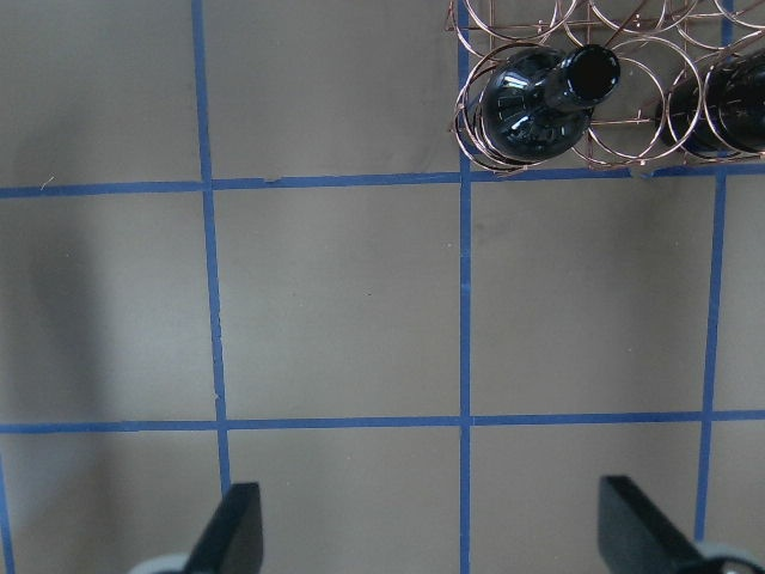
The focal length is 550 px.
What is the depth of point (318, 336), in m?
0.543
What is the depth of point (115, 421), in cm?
56.0
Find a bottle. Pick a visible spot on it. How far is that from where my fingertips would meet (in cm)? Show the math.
Where the fingertips would meet: pixel (427, 491), depth ≈ 16.0 cm
Bottle: pixel (540, 96), depth ≈ 31.5 cm
Forward = object depth - fingertip depth = 31.5 - 16.0 = 15.5 cm
Right of the fingertips ≈ 7.5 cm
Down from the fingertips ≈ -16.7 cm
Straight-line distance = √(forward² + right² + down²) = √(15.5² + 7.5² + (-16.7)²) = 24.0 cm
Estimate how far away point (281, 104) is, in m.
0.513
